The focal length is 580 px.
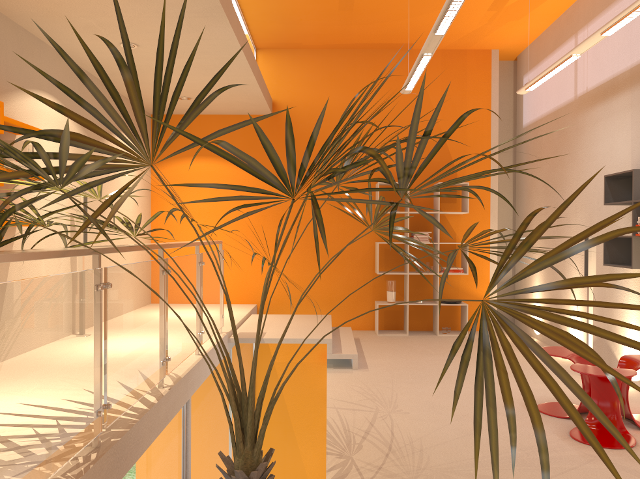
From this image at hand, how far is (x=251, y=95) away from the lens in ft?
22.5

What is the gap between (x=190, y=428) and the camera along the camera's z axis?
4.11 meters

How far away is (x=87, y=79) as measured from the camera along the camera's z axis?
1798 mm

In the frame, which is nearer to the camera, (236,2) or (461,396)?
(461,396)

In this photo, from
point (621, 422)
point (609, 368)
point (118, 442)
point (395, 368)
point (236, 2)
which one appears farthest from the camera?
point (236, 2)

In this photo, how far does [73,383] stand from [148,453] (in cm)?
118

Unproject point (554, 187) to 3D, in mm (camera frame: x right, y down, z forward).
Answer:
(2759, -618, 6787)

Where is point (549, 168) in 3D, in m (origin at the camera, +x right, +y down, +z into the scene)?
(2.76, -0.85, 6.93)

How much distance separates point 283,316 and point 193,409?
2.80 meters

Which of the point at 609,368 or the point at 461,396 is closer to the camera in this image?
the point at 609,368

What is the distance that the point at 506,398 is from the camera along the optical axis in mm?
1586

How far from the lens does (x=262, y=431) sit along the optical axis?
2.55 m

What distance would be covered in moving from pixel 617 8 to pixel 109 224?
4915 mm

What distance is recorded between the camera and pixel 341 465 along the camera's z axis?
329cm

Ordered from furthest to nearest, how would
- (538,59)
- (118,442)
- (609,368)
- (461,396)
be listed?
(538,59) → (461,396) → (118,442) → (609,368)

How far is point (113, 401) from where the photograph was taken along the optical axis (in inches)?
107

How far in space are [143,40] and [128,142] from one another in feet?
10.8

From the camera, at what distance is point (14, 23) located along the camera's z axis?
448 centimetres

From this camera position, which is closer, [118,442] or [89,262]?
[118,442]

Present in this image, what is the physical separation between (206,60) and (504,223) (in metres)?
4.96

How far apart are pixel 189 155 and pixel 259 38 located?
1.83 metres

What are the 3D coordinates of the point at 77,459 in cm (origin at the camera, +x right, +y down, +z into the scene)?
(-103, 94, 247)

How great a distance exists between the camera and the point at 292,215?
26.0 ft
